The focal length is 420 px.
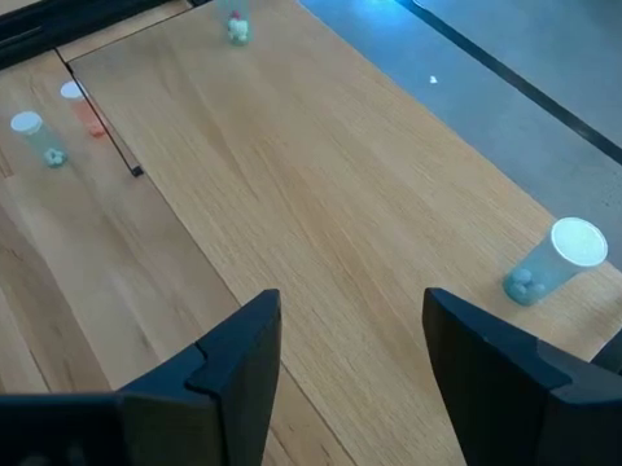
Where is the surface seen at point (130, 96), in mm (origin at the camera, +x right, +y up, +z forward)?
(-137, 104, 319)

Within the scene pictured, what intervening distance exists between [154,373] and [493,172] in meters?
0.278

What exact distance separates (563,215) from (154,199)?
4.629 ft

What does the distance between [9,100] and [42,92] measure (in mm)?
37

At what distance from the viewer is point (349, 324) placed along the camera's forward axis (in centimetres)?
23.8

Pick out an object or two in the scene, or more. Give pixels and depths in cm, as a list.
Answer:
- white-capped teal bottle (555, 262): 19.9 cm

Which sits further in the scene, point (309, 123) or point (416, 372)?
point (309, 123)

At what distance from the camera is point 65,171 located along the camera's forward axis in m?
0.463

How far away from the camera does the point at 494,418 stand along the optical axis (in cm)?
7.1

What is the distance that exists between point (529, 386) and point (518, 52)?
2.115 meters

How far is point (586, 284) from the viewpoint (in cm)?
25.1

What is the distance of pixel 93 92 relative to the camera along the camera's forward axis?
32.1cm

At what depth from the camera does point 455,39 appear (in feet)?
6.033

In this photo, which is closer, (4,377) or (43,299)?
(4,377)

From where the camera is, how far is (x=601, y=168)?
1.508m

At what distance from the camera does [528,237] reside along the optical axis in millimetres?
265

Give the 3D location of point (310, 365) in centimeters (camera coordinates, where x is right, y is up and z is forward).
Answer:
(0.0, -7.2, 22.7)

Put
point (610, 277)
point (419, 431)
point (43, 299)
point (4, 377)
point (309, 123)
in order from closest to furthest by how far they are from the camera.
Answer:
point (419, 431) < point (610, 277) < point (309, 123) < point (4, 377) < point (43, 299)
